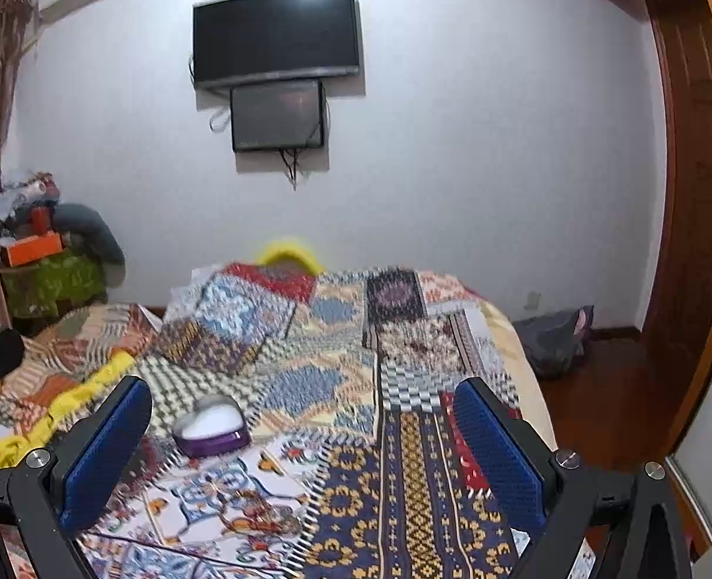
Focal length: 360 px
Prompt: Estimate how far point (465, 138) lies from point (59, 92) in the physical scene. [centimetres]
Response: 218.2 centimetres.

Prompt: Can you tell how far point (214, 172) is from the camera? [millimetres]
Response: 1516 millimetres.

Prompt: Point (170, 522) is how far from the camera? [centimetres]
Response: 24.2 centimetres.

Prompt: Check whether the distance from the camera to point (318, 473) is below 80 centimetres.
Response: Yep.

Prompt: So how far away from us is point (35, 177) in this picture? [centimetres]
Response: 134.0 centimetres.

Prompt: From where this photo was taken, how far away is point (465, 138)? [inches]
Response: 57.8 inches.

